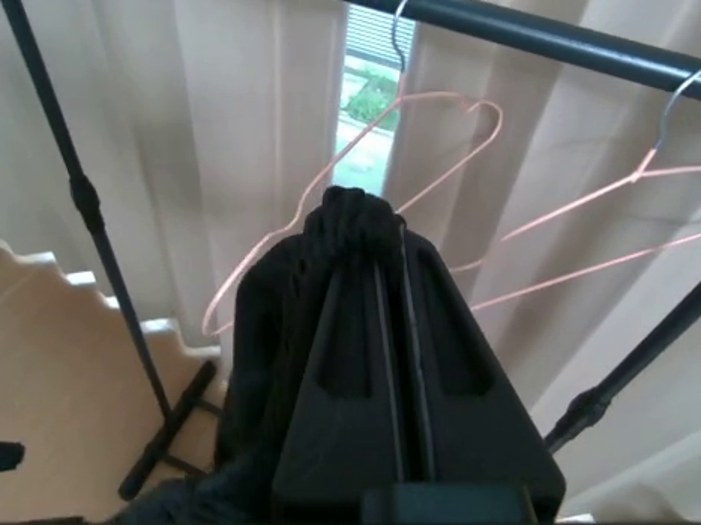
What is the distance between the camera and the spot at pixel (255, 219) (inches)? Around 36.6 in.
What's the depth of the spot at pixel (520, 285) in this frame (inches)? It's 30.7 in away.
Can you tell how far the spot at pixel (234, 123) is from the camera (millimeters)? Depth: 765 mm.
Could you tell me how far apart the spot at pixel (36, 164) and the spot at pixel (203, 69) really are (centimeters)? About 72.1 cm, straight-line.
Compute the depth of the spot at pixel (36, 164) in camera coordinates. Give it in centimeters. Estimated at 116.4 cm.
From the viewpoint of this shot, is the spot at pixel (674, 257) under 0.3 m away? No.
